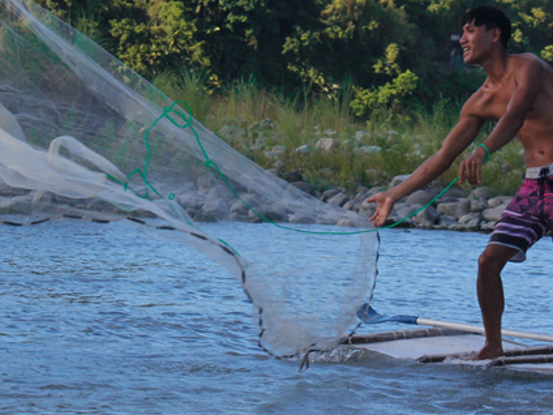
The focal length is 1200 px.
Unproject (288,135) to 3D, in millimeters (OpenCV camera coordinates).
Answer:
(230, -1338, 22164)

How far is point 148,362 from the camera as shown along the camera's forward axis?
764 cm

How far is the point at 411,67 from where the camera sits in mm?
51978

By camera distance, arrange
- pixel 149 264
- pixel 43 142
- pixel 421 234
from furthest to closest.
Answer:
pixel 421 234, pixel 149 264, pixel 43 142

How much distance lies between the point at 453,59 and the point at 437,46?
58.1 inches

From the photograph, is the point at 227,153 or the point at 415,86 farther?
the point at 415,86

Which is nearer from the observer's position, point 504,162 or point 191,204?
point 191,204

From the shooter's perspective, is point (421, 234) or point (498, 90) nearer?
point (498, 90)

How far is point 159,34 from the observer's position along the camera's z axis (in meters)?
42.1

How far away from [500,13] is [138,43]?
36.1 m

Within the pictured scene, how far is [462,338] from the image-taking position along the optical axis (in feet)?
27.5

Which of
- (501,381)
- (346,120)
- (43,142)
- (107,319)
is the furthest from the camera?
(346,120)

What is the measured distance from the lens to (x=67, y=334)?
8.56m

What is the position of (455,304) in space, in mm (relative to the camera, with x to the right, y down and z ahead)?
(1685, 906, 11362)

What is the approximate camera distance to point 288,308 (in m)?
6.49

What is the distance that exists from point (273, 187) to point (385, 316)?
3.29m

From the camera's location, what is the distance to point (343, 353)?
777 cm

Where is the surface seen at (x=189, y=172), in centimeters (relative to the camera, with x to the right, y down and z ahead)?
(-44, -18, 615)

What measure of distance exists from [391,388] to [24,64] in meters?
2.74

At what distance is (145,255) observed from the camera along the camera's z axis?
46.7ft

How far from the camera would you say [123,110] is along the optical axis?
5943 millimetres

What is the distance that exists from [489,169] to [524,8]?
46.6 m

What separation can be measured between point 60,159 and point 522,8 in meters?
63.1
